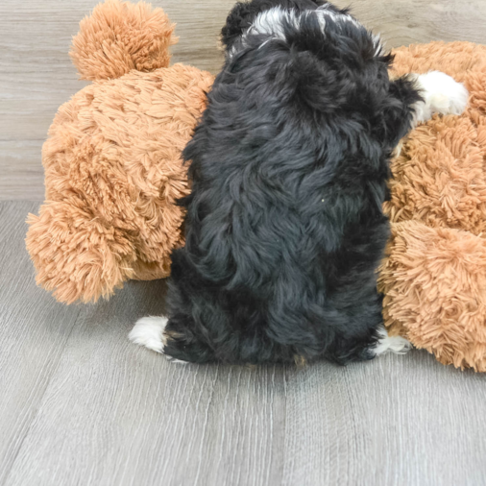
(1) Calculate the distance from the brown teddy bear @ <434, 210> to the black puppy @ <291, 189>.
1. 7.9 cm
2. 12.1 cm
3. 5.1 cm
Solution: 2
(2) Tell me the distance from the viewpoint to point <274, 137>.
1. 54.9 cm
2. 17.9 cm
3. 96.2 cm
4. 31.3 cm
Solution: 1
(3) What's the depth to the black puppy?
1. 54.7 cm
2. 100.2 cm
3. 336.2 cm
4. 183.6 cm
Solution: 1
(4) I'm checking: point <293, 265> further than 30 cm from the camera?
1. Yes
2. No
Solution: 1
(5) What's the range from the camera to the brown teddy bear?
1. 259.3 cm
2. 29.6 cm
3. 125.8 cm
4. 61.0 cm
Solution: 4
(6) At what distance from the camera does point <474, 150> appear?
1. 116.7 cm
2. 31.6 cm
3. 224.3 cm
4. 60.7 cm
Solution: 4
